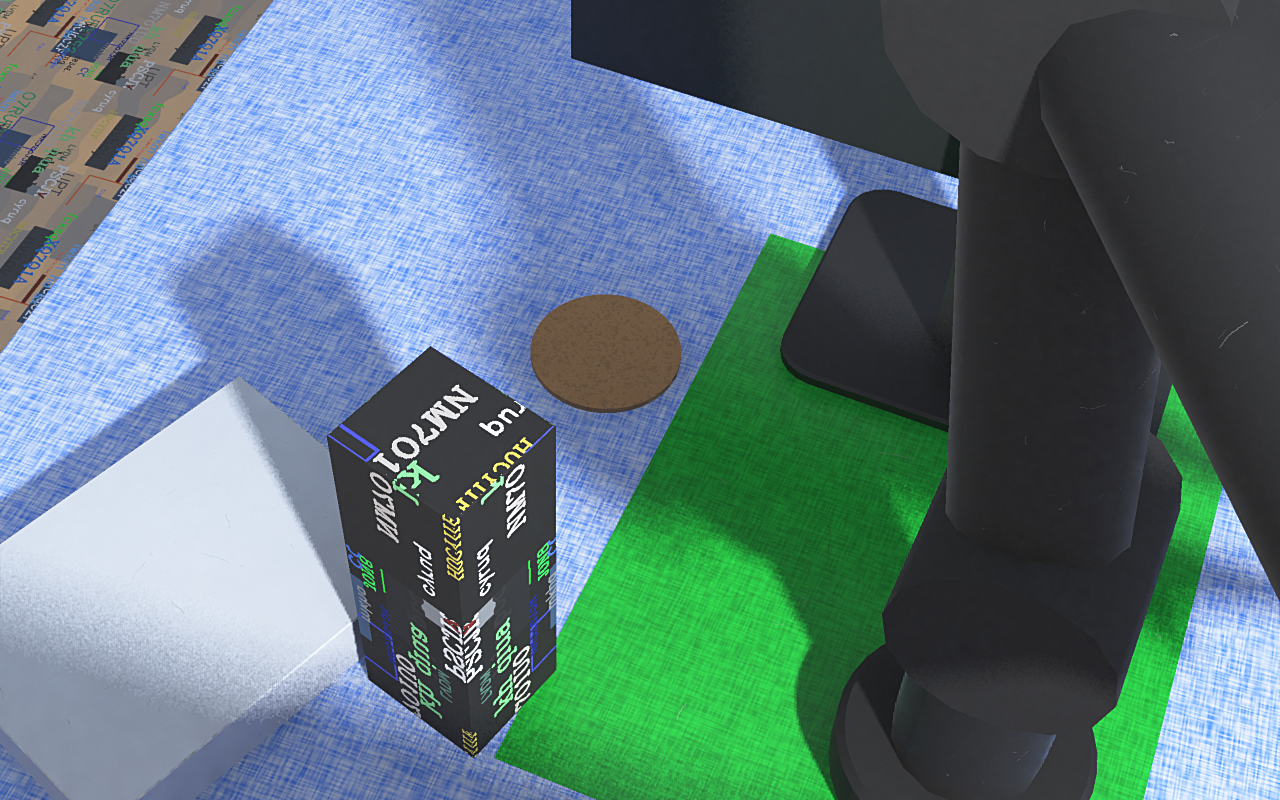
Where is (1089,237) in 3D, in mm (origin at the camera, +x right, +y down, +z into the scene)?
(138, -50, 527)

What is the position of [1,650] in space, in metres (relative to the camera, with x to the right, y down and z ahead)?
(-0.309, 0.121, 0.830)

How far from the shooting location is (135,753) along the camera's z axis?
2.619 feet

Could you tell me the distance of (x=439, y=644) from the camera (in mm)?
777

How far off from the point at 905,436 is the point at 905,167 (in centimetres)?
22.4

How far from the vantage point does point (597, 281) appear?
1.048 metres

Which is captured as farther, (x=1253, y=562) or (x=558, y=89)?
(x=558, y=89)

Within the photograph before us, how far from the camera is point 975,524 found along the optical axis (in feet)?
2.143

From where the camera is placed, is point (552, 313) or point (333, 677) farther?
point (552, 313)

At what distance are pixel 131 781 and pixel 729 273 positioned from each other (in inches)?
18.41

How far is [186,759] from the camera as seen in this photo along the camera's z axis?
0.798 metres

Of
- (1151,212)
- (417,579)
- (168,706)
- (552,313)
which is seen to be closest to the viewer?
(1151,212)

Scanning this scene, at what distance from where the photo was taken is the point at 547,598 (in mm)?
813

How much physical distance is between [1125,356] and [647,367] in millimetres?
458

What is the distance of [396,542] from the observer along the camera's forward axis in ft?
2.411

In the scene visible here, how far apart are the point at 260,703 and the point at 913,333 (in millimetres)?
436

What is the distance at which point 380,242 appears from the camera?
1.062 m
